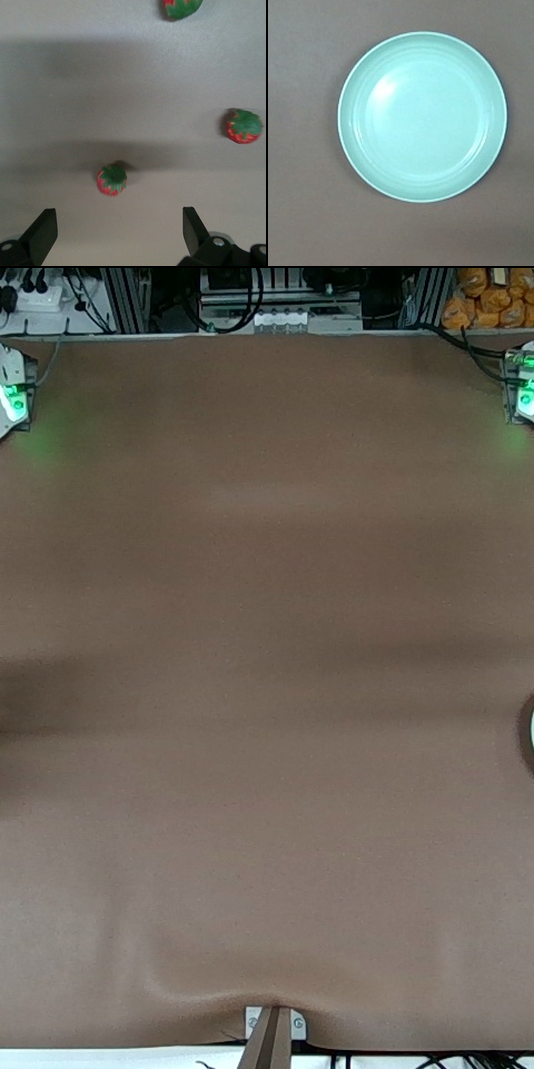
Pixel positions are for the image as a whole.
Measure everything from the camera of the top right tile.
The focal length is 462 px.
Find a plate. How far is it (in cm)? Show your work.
Position in the image: (421, 114)
Endpoints: (337, 117), (507, 117)
Size in pixels = 507 − 337 = 170 px
Actual size ≈ 19.9 cm
Depth = focal length × actual size / size in pixels = 462 × 19.9 / 170 = 54.1 cm
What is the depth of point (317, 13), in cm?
54.0
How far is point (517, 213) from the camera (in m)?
0.584
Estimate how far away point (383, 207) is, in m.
0.589
